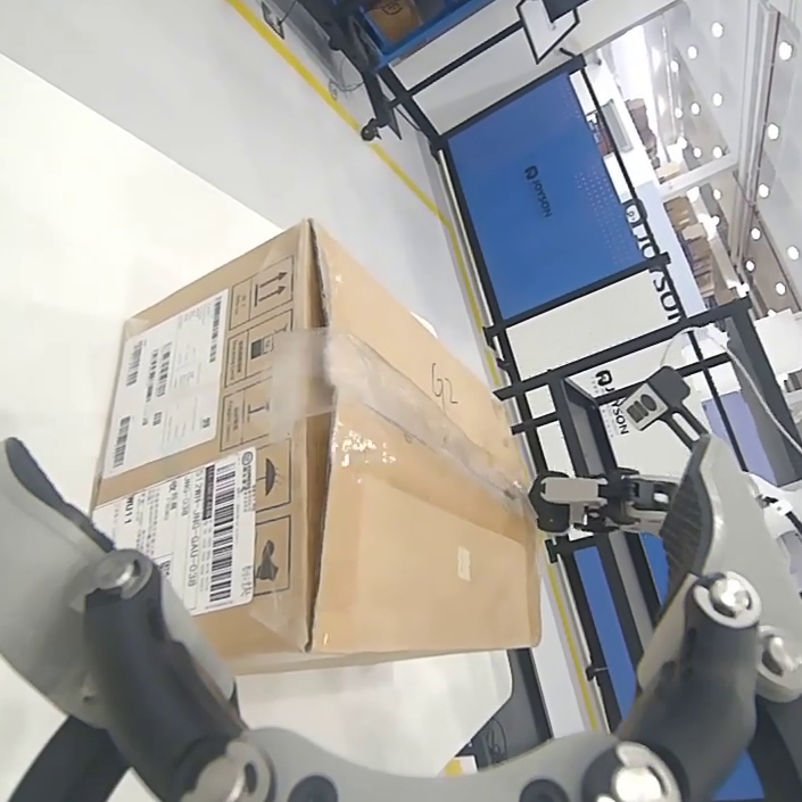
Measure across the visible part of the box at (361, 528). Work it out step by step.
True size ~ 31.3 cm
Edges: (150, 308), (477, 650)
Size in the image = sqrt((477 - 150)**2 + (650 - 308)**2) = 473 px
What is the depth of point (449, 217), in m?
3.713
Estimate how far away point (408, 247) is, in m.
2.832
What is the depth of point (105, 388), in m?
0.352
